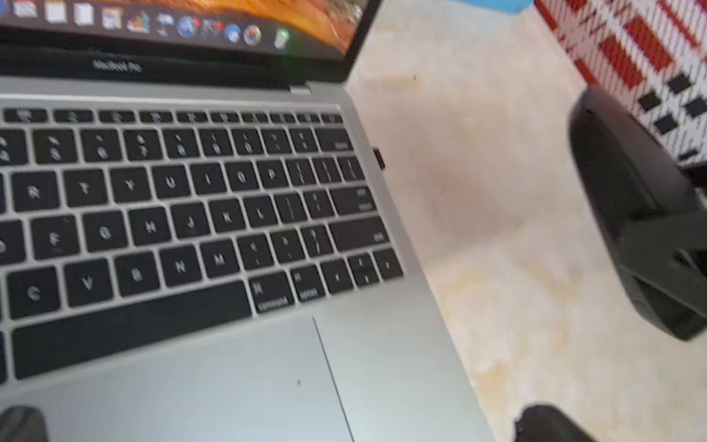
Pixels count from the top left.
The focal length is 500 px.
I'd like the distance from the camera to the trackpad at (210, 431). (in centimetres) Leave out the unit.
19.5
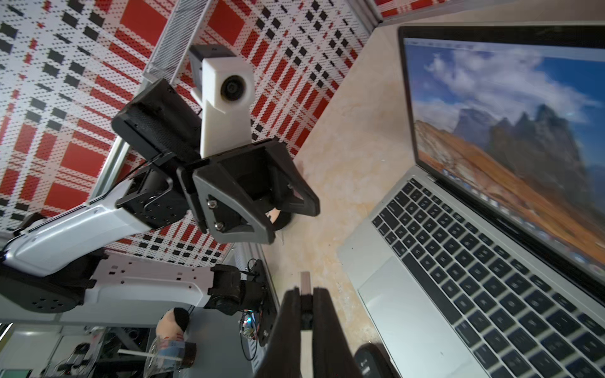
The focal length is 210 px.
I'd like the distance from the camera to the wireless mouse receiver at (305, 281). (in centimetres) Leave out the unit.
9.8
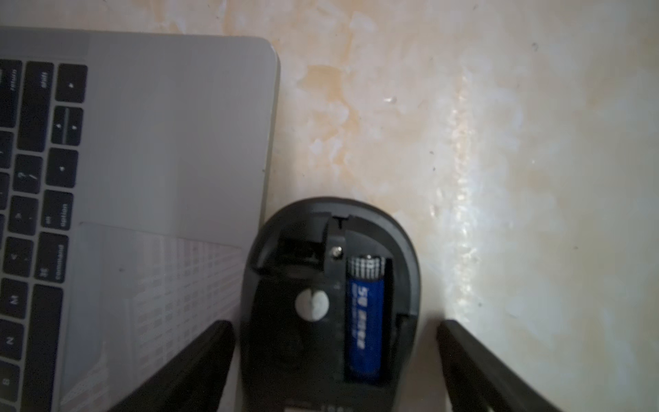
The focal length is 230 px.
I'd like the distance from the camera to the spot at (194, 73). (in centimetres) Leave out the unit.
10.3
